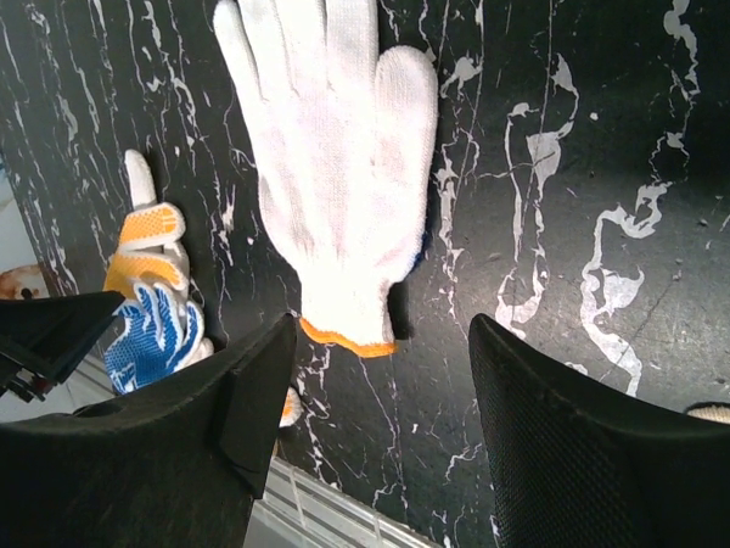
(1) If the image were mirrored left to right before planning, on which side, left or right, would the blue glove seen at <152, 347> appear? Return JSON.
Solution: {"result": "right"}
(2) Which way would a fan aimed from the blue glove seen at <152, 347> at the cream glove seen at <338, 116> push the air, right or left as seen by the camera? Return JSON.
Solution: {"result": "right"}
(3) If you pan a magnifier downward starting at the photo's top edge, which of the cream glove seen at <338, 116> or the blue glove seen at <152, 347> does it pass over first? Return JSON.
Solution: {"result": "the cream glove"}
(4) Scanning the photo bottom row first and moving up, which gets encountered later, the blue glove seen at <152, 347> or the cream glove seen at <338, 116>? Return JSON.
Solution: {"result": "the cream glove"}
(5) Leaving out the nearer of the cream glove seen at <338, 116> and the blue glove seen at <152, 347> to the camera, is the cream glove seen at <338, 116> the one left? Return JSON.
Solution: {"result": "no"}
